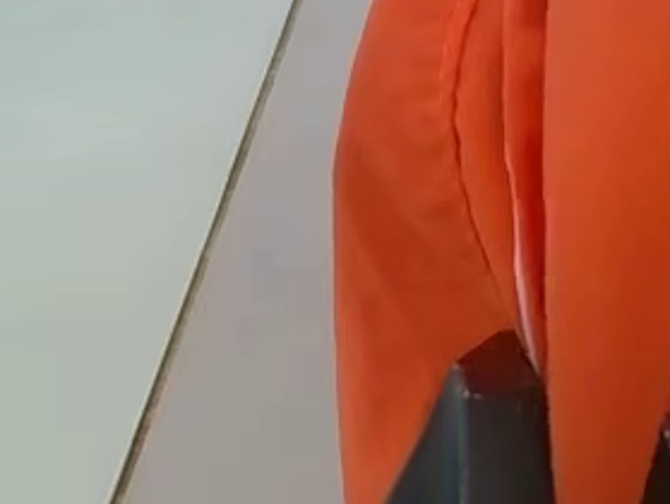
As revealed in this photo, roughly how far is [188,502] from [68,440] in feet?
0.226

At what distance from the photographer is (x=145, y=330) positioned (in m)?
0.429

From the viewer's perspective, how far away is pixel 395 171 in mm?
103

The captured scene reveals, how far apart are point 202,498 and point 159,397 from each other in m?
0.060

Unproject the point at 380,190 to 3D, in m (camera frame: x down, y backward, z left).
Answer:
(-0.007, -0.104, -0.005)

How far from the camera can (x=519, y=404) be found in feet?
0.231

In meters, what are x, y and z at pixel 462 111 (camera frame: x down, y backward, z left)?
(-0.015, -0.103, -0.014)

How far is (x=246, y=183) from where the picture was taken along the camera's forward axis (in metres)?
0.495

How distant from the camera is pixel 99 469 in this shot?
375mm

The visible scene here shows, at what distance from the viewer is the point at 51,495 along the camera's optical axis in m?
0.372

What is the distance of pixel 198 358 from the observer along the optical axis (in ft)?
1.337

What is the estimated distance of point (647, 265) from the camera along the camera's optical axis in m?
0.067

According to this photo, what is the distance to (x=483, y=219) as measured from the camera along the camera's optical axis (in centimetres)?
9.1

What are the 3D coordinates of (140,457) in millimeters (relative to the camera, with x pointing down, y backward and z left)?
(80, -374, 75)

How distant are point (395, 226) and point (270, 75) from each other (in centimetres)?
48.1
